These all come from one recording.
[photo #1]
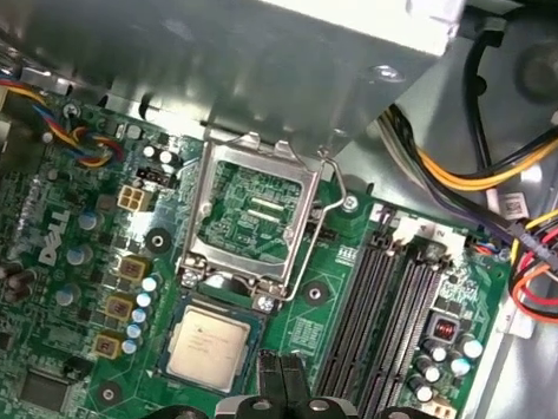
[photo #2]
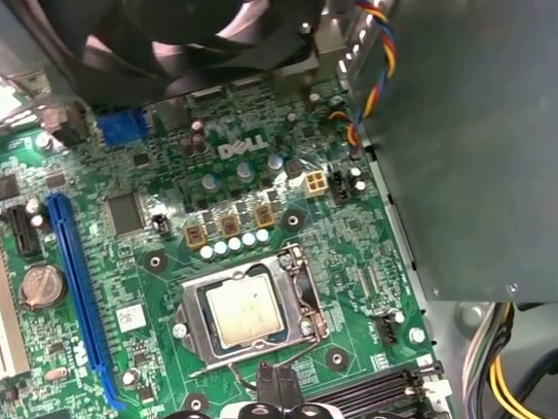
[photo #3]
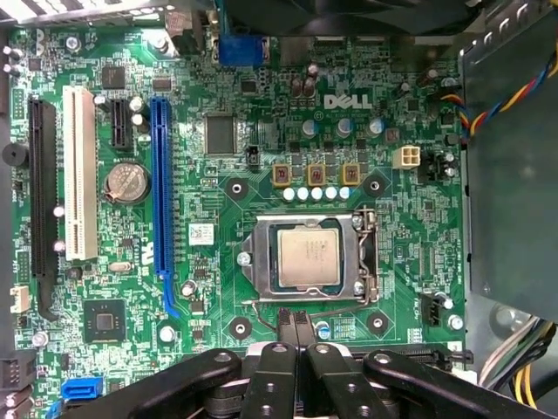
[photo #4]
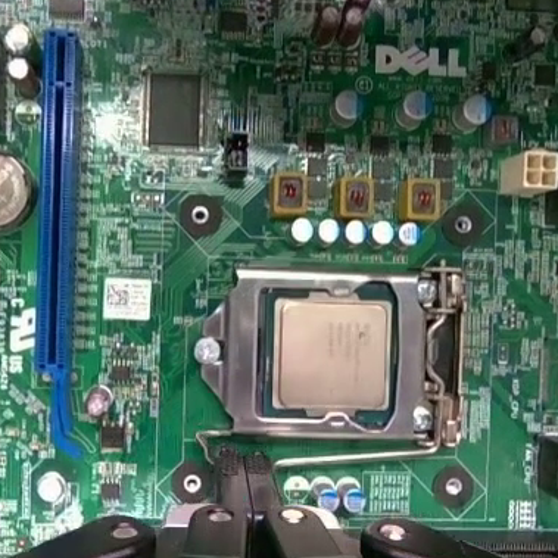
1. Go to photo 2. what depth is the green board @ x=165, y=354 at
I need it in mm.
208 millimeters
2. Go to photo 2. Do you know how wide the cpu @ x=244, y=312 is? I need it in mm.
32 millimeters
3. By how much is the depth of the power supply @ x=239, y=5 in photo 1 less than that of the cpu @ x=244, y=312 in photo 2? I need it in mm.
131 millimeters
